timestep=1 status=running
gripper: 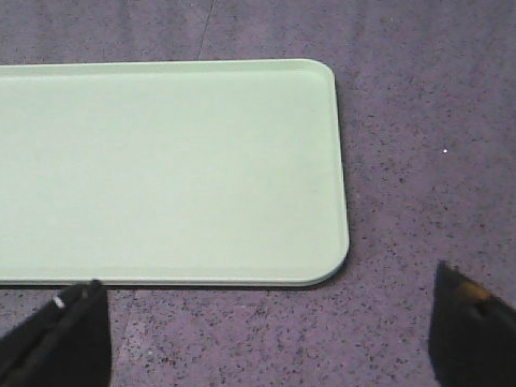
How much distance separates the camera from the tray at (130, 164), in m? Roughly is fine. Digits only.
0.43
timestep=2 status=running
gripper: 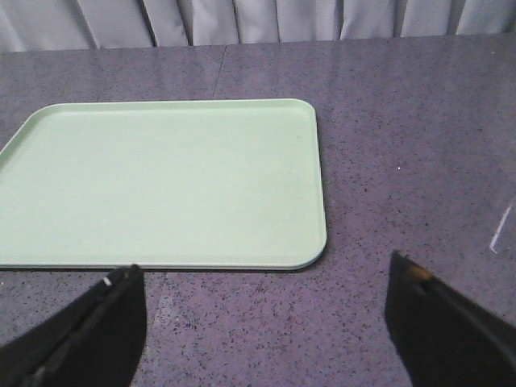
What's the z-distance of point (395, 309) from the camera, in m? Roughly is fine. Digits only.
0.11
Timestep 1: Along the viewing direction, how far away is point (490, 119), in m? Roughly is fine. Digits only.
0.46
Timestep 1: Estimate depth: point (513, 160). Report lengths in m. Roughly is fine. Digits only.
0.42
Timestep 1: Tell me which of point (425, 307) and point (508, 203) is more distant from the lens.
point (508, 203)
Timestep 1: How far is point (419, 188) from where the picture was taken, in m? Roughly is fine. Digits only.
0.40
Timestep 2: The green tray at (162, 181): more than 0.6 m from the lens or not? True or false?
False.
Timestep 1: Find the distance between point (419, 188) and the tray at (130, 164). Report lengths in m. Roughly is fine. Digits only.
0.23
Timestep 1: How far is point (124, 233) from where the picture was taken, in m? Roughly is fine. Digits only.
0.39
